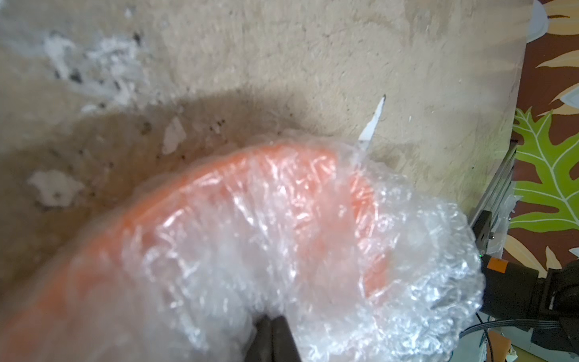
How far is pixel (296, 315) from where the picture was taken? Approximately 10.0 cm
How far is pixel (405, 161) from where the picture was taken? Approximately 17.4 cm
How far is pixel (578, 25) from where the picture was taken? Approximately 40.5 cm
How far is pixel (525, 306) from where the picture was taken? Approximately 29.9 cm
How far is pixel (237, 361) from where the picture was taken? Approximately 8.2 cm
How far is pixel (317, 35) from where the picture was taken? Approximately 9.4 cm
